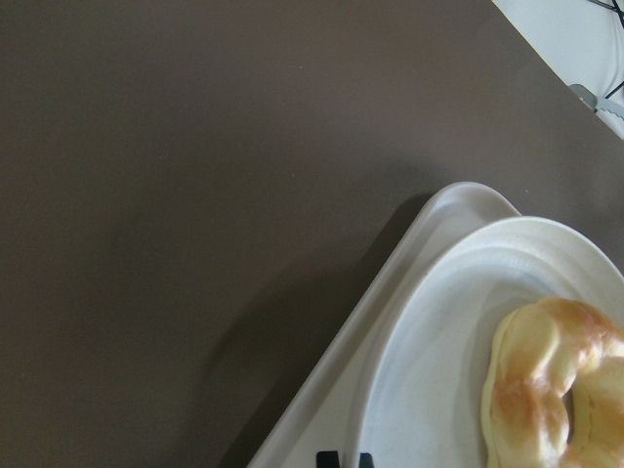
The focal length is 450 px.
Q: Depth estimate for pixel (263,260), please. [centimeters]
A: 21.9
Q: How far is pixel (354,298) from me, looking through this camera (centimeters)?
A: 23.5
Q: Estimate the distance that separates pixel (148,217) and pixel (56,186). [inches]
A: 1.5
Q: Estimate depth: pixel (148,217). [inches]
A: 7.9
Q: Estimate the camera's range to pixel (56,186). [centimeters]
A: 19.0
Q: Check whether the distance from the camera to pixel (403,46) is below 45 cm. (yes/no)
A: yes
